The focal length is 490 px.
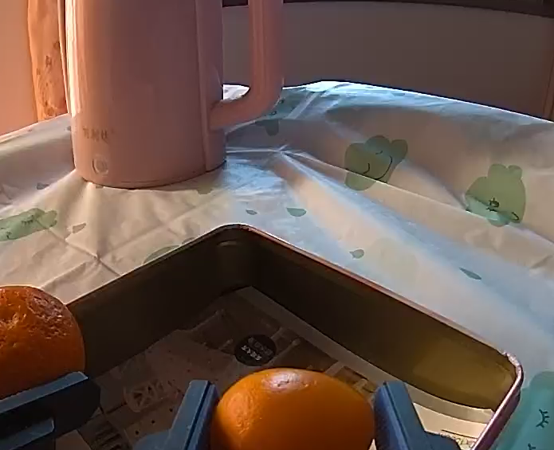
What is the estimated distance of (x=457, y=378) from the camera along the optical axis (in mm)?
168

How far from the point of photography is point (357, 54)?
4.452ft

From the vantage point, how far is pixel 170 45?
1.117 ft

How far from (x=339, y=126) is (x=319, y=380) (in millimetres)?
304

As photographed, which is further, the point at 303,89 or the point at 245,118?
the point at 303,89

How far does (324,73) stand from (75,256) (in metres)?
1.16

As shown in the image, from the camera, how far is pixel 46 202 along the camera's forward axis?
14.21 inches

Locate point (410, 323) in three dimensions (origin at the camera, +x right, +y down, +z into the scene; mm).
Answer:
(50, 37, 178)

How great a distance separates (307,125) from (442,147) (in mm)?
113

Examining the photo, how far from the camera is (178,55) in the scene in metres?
0.35

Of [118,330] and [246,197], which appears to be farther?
[246,197]

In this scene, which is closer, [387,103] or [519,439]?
[519,439]

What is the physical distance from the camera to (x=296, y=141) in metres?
0.40

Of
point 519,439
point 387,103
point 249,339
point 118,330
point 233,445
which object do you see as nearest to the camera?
point 233,445

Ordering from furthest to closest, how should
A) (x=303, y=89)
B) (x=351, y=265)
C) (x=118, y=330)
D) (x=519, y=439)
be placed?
(x=303, y=89)
(x=351, y=265)
(x=118, y=330)
(x=519, y=439)

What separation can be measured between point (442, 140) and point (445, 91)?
1.41 metres

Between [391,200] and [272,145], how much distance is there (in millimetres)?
132

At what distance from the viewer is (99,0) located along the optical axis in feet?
1.04

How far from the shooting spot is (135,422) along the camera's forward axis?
180mm

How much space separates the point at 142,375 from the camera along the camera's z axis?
20.3 centimetres

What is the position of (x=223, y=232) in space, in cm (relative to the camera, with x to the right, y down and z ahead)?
(-2.5, 0.3, 22.5)

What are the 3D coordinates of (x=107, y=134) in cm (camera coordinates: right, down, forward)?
(-13.3, -7.3, 36.4)

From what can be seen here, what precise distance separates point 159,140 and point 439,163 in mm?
212
